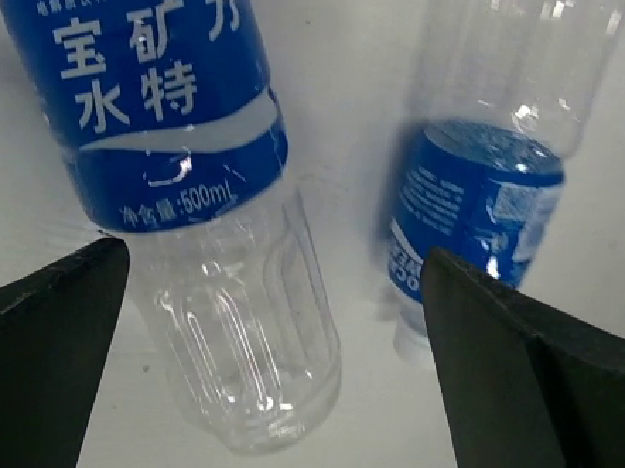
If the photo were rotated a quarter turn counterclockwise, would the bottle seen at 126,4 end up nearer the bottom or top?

bottom

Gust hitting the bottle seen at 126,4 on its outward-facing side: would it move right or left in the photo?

right

